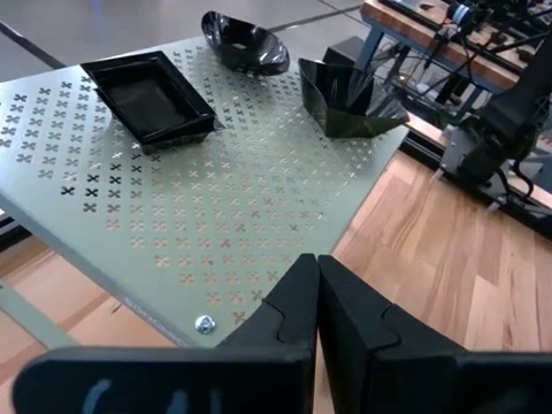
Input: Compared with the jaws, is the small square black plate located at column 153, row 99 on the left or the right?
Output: Should be left.
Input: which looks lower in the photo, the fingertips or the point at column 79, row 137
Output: In the photo, the fingertips appear lower than the point at column 79, row 137.
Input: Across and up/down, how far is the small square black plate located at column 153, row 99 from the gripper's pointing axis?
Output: Move 3.9 in to the left and 1.6 in up.
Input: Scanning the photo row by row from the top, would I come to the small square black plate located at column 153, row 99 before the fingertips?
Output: Yes.
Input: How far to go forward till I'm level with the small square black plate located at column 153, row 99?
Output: Around 6.2 in to go.
